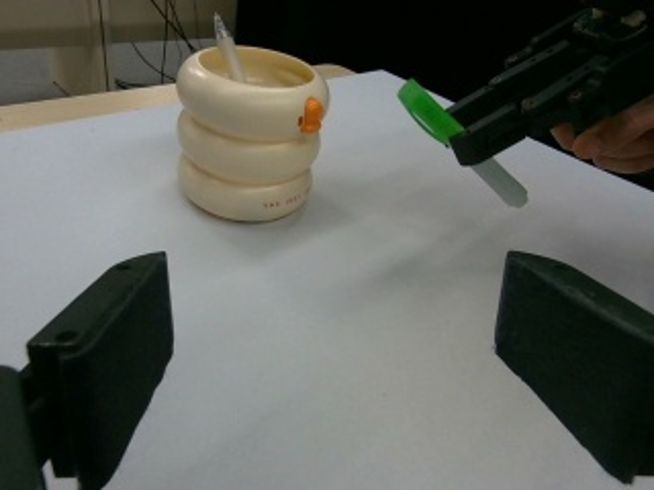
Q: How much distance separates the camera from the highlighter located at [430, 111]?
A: 26.1 cm.
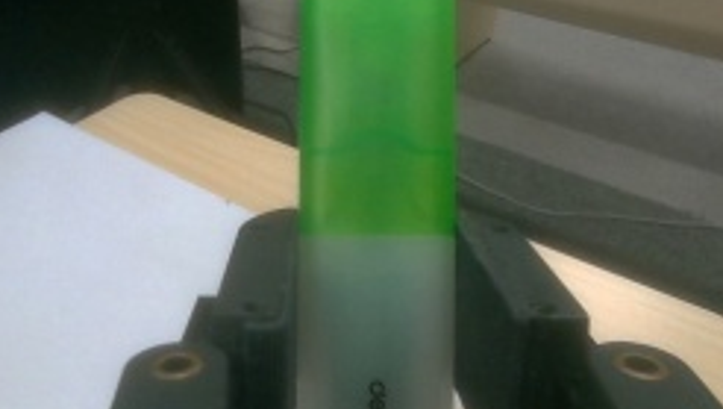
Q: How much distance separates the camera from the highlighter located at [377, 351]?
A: 7.9 cm.
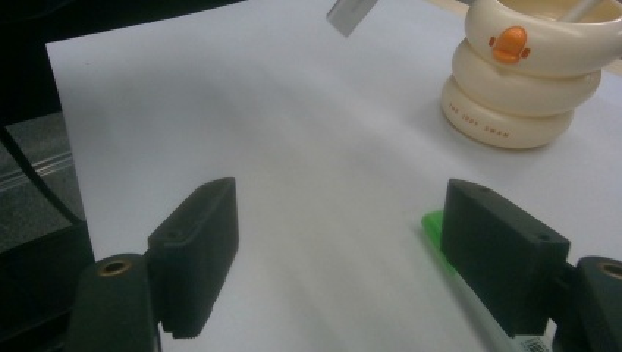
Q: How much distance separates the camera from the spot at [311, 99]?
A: 31.4 cm.
